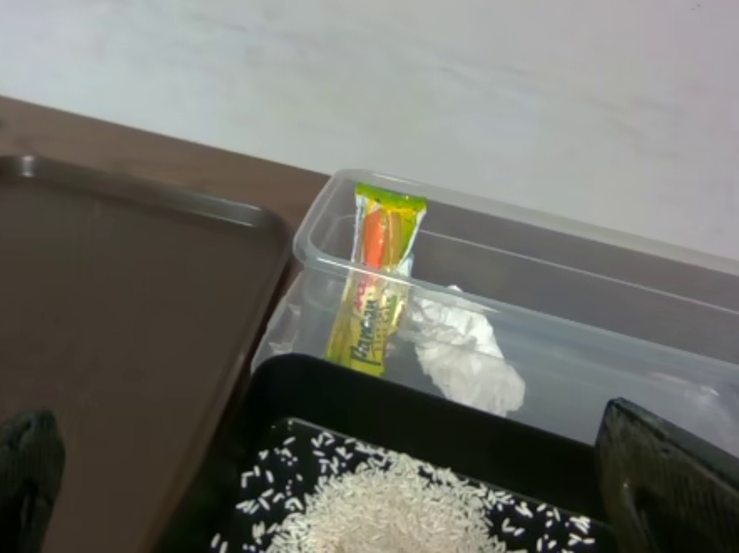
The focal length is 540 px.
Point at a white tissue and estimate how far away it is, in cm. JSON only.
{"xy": [468, 371], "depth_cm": 32.8}
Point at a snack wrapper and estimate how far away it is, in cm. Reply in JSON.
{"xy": [392, 211], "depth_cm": 35.0}
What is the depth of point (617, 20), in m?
0.485
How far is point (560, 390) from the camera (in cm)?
33.6
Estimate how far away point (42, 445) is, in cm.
9.0
